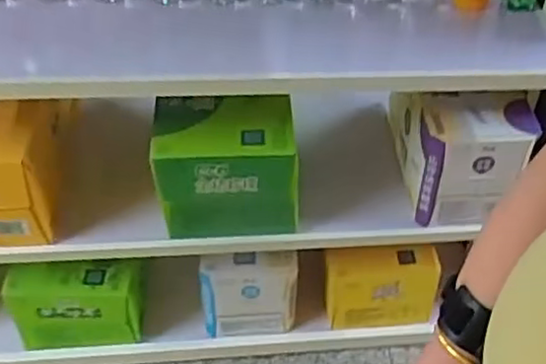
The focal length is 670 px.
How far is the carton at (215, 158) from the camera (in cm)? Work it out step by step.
Endpoints: (150, 167), (298, 167)
Physical span ≈ 26.6 cm
Span in pixels = 298 - 150 = 148 px
Distance from the camera = focal length · physical span / span in pixels = 670 · 26.6 / 148 = 120.4 cm
